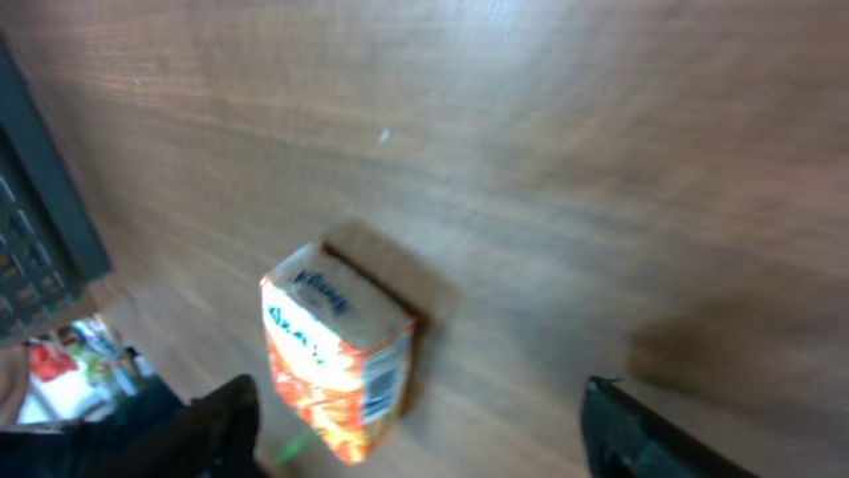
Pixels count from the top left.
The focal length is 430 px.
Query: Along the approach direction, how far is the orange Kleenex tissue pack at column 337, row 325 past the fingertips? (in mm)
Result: ~35 millimeters.
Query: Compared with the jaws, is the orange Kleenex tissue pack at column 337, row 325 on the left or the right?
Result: Left.
